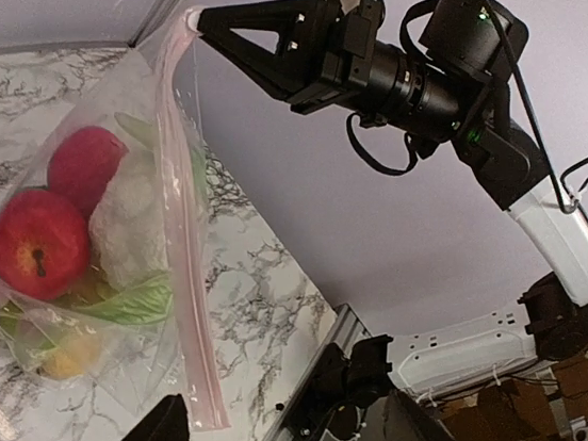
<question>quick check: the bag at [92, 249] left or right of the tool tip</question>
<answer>Relative to my fingers, the bag at [92, 249] is on my left.</answer>
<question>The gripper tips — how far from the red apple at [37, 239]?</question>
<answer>The red apple at [37, 239] lies roughly 191 millimetres from the fingertips.</answer>
